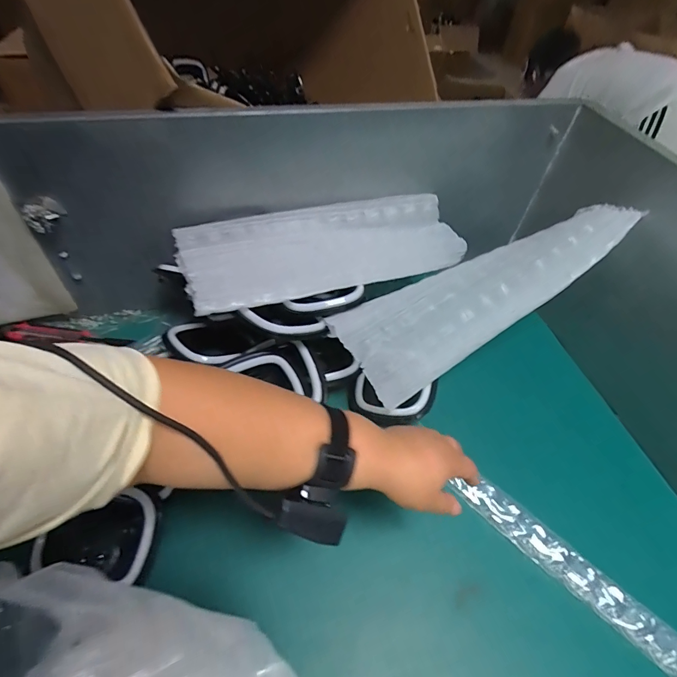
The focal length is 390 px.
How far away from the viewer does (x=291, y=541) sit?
0.48 metres

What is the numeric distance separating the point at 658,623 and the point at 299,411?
0.51 metres

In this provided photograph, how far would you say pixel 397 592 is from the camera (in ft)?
1.56

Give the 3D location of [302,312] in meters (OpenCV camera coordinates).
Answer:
(-0.052, -0.037, 0.558)

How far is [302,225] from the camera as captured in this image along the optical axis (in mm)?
609

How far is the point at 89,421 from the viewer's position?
0.702ft

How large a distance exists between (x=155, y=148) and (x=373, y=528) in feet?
1.92

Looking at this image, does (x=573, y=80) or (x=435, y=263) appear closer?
(x=435, y=263)

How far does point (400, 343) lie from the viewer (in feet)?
1.74

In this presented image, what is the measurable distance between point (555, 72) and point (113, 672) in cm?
167.1

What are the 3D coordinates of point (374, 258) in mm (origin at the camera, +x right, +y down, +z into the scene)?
(56, -125, 607)

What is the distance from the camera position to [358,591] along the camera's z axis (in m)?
0.47

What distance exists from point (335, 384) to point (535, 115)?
0.53 metres

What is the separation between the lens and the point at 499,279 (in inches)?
21.55

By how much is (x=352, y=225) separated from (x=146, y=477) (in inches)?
18.86

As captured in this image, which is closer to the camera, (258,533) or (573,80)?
(258,533)

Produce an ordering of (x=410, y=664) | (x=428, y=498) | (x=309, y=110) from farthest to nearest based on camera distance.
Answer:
(x=309, y=110) > (x=410, y=664) > (x=428, y=498)

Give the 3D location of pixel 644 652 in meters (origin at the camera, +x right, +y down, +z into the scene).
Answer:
(0.351, 0.361, 0.447)

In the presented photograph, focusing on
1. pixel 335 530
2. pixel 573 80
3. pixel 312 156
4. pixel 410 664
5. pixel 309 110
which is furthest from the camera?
pixel 573 80

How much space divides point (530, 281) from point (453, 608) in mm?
434

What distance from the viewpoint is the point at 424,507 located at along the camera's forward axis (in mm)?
388

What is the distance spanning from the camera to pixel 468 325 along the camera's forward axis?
0.54 meters

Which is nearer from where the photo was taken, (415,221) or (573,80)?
(415,221)
